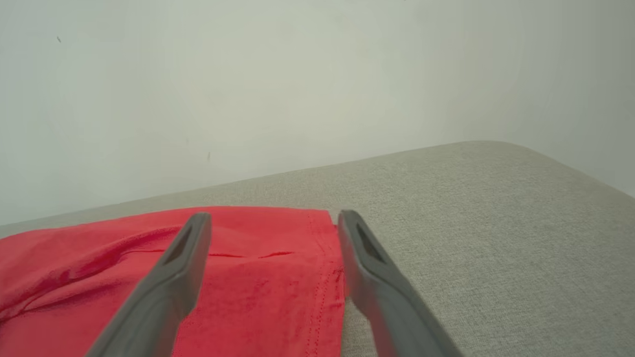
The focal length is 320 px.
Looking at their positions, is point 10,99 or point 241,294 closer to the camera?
point 241,294

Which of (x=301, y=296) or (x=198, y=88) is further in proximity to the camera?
(x=198, y=88)

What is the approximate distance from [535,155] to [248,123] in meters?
0.455

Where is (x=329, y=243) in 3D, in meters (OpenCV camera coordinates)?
(0.009, 0.048, 0.234)

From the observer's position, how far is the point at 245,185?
1.438 feet

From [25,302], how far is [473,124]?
70.7 cm

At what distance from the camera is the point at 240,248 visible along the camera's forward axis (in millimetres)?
223

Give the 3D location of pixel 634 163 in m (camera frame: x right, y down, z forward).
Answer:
(0.668, -0.031, 0.717)

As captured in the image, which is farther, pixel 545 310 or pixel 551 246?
pixel 551 246

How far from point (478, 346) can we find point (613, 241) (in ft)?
0.539

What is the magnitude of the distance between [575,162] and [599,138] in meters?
0.061

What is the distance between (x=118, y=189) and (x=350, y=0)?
559 millimetres

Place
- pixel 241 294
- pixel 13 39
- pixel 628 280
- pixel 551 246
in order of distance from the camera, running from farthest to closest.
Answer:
pixel 13 39
pixel 551 246
pixel 628 280
pixel 241 294

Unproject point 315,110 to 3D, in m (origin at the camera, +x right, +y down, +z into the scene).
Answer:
(-0.005, -0.126, 0.613)

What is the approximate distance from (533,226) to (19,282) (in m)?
0.412

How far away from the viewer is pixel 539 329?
0.199 metres

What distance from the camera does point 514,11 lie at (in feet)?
1.927

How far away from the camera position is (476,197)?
0.342 m

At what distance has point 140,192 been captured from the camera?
628 mm

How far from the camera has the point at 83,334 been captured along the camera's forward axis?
18.0cm

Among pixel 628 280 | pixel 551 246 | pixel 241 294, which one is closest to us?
pixel 241 294

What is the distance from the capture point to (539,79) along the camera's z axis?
634 millimetres

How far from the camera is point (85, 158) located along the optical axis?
0.591m
